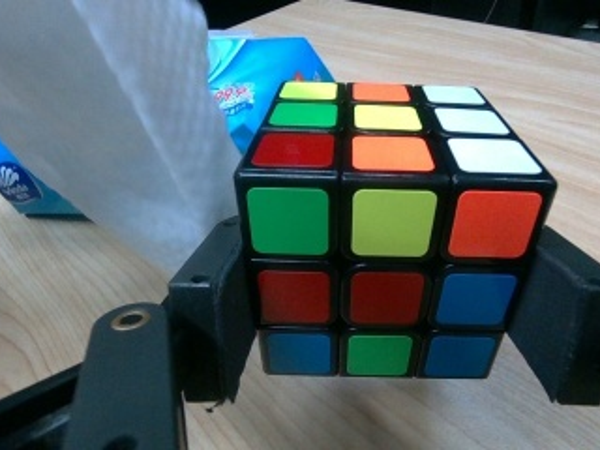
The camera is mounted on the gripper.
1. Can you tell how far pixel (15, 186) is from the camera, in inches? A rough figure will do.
It's 10 inches away.
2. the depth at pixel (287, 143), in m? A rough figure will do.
Looks like 0.08 meters.
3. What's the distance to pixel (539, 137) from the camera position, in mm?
The depth is 250 millimeters.
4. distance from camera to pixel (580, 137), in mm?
242 millimeters from the camera.
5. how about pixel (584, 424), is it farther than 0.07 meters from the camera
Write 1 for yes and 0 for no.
1
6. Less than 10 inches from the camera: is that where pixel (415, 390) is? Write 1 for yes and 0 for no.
1
